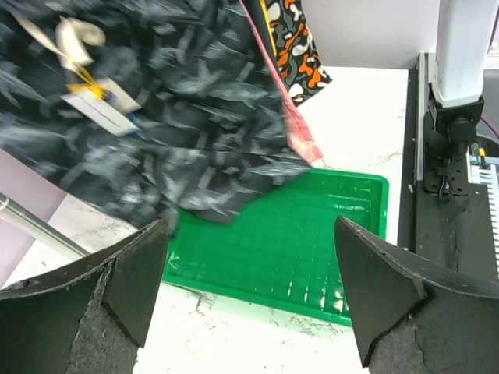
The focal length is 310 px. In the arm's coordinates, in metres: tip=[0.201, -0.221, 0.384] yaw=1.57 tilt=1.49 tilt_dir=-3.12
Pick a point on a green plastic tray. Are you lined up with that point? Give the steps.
Green plastic tray: at (273, 259)
Where the gripper would land if it went straight down: (309, 343)
Offset right in the picture ≈ -0.048 m
Offset up in the picture ≈ 0.132 m
Picture right, in the arm's axes = (cos(yaw), sin(yaw)) = (cos(1.57), sin(1.57)) = (0.001, 1.000)
Picture up, in the arm's axes = (-sin(yaw), cos(yaw)) = (-1.000, 0.001)
Move = offset right × picture right + offset up × picture up = -0.048 × (0.001, 1.000) + 0.132 × (-1.000, 0.001) = (-0.132, -0.048) m
Target = tip + move = (0.201, -0.221) + (-0.132, -0.048) = (0.069, -0.269) m
Length of the move = √((-0.132)² + (-0.048)²) = 0.140 m
Lined up (within 0.02 m)? 0.140 ≥ 0.02, so no
